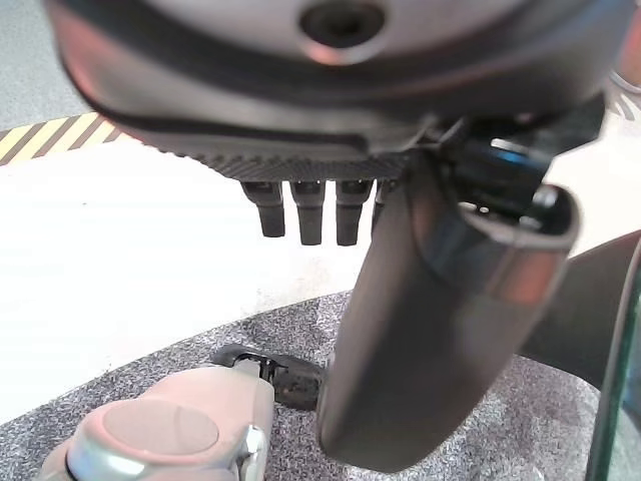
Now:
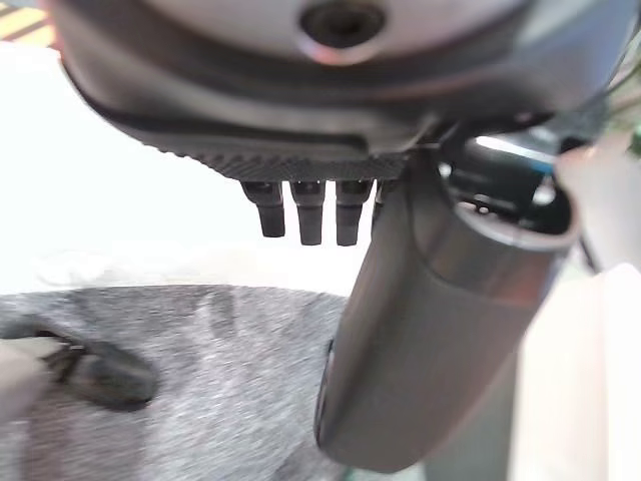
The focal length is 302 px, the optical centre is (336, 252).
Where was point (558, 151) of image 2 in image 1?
on the gripper
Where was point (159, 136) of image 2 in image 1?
on the gripper
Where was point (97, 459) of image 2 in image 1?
[317, 450]
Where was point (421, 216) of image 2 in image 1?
on the gripper
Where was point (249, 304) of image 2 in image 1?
hidden
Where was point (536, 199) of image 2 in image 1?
on the gripper
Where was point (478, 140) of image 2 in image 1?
moved
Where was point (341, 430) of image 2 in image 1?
on the gripper
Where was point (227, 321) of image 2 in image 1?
hidden
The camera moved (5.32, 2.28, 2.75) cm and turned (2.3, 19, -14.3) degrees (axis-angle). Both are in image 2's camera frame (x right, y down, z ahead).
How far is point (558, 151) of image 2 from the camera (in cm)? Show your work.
Same point in image 1: it moves with the camera, so can't triangulate
Depth ≈ 5.0 cm
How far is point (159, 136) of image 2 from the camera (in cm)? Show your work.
Same point in image 1: it moves with the camera, so can't triangulate
Depth ≈ 5.7 cm
